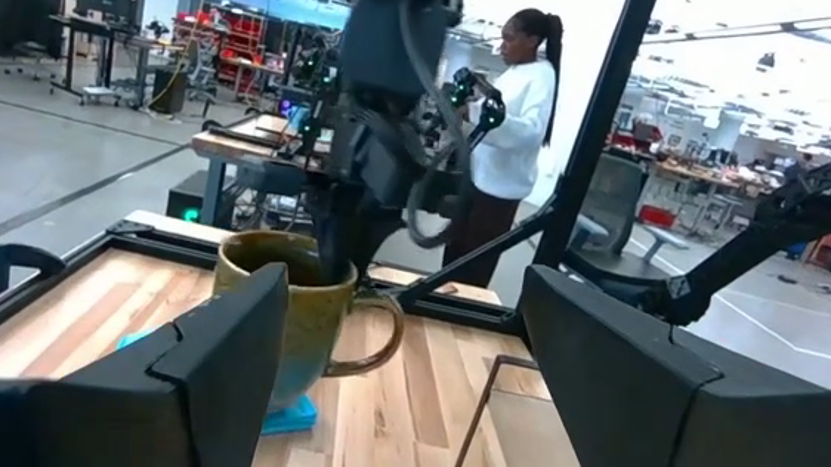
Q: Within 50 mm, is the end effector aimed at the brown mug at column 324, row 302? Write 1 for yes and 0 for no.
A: 0
